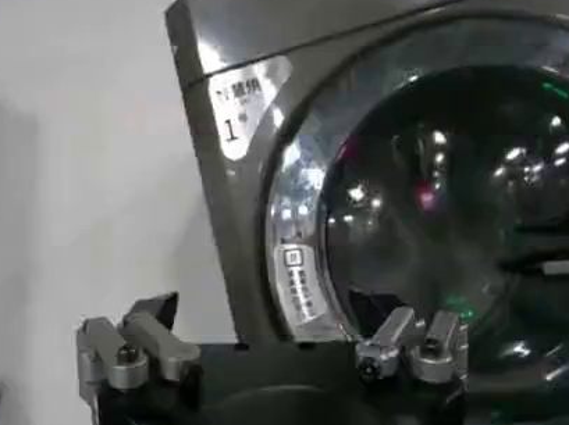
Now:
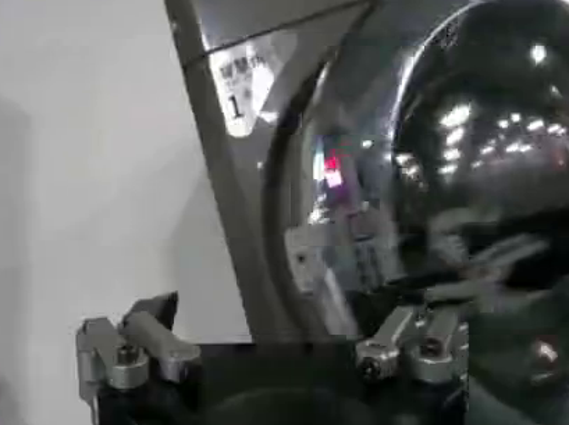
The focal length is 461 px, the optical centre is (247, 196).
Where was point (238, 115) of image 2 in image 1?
[233, 138]
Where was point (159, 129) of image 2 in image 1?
[166, 139]
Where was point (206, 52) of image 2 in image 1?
[205, 75]
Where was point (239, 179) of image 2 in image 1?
[234, 199]
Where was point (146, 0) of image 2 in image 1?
[157, 13]
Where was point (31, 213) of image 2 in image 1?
[40, 217]
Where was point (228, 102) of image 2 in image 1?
[224, 125]
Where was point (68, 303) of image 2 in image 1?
[74, 306]
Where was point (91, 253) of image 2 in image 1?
[97, 258]
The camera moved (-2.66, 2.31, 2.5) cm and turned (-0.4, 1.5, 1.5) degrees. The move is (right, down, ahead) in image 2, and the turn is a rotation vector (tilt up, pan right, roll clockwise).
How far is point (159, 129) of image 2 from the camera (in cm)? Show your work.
In image 1: (166, 139)
Lens distortion: small
Corrected for the turn = (166, 139) rotated by (0.4, -1.5, -1.5) degrees = (152, 138)
Parallax in y = 138 - 129 = 9 px, too small to triangulate
Depth ~ 146.6 cm
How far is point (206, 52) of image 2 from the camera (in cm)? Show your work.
In image 1: (205, 75)
Lens distortion: small
Corrected for the turn = (205, 75) rotated by (0.4, -1.5, -1.5) degrees = (189, 73)
Parallax in y = 73 - 52 = 21 px
Pixels from centre = 73 - 196 = -123 px
Depth = (focal length * move down - pixels from centre * move ahead) / parallax = (461 * 2.31 - (-123) * 2.5) / 21 = (1064.91 - (-307.5)) / 21 = 1372.41 / 21 = 65.4 cm
